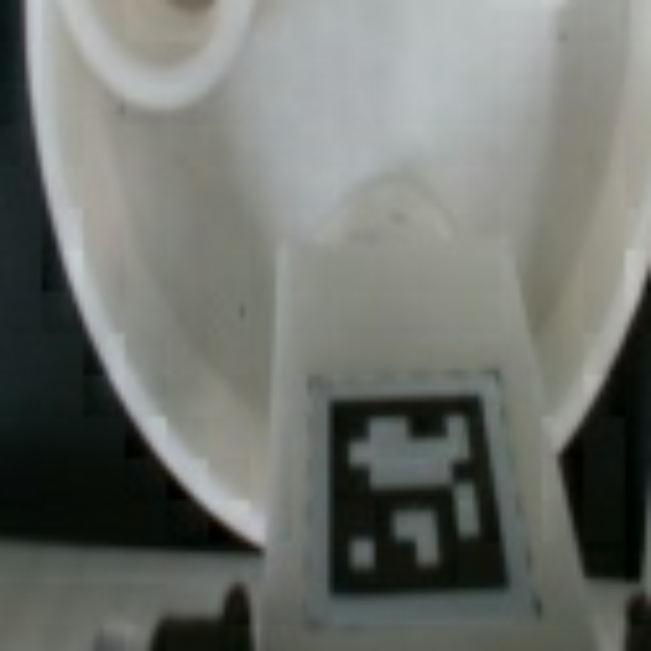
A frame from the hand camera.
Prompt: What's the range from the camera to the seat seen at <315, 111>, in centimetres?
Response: approx. 14.9 cm

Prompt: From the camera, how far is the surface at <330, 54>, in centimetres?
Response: approx. 14.6 cm

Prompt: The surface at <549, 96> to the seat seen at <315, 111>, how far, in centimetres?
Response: approx. 4.3 cm

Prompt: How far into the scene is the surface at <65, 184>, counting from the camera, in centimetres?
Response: approx. 13.8 cm

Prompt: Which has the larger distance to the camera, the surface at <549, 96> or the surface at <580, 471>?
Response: the surface at <580, 471>

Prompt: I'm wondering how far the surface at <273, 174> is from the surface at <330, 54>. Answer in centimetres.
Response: approx. 1.7 cm

